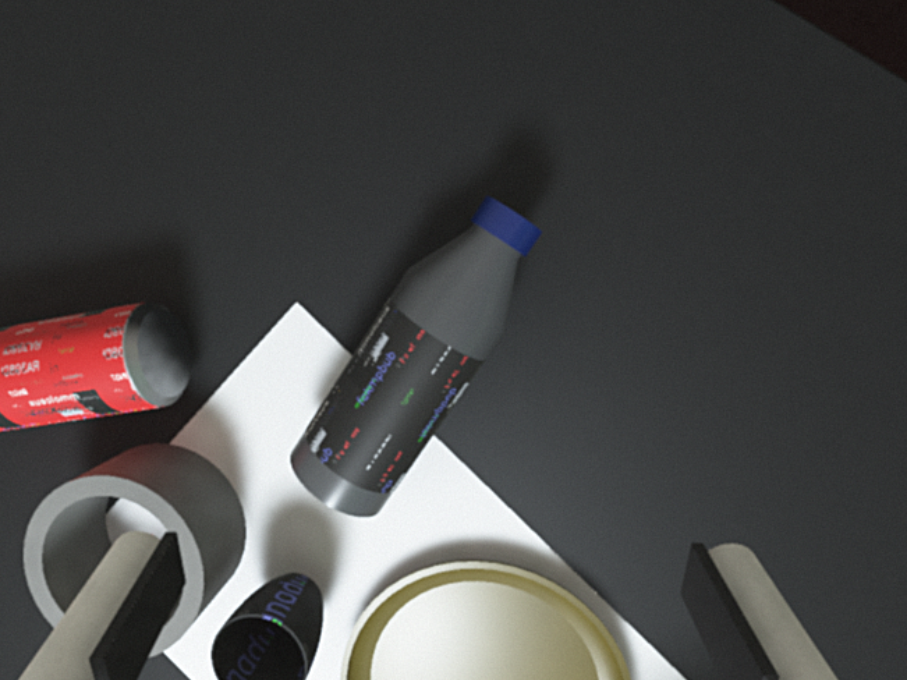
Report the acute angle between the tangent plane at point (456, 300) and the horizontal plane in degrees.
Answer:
Roughly 23°.
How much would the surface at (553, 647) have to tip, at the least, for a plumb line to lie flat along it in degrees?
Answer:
Roughly 90°.
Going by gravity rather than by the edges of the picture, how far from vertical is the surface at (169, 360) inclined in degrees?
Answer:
Roughly 0°.
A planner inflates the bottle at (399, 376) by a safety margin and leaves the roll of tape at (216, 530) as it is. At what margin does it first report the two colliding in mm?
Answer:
Roughly 57 millimetres.
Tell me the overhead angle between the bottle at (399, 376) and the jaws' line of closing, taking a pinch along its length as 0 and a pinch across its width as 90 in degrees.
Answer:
Roughly 57°.
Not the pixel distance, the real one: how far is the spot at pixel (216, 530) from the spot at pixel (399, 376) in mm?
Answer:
Roughly 135 millimetres.
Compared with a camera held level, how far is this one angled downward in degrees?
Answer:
Roughly 80°.
